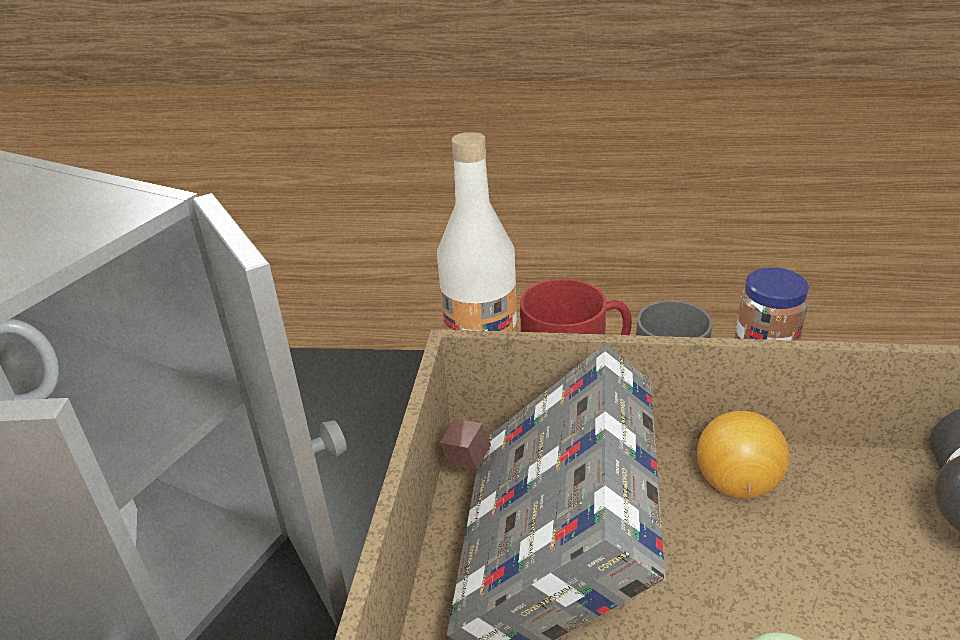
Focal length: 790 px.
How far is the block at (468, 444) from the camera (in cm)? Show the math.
True span ≈ 4.5 cm
Endpoints: (441, 439), (488, 448)
Span in the image = √((488 − 441)² + (448 − 439)²) = 48 px
Distance from the camera = focal length × true span ÷ span in the image = 790 × 4.5 ÷ 48 = 74.1 cm
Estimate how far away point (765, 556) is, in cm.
67.6
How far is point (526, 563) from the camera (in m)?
0.560
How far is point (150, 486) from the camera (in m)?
0.774
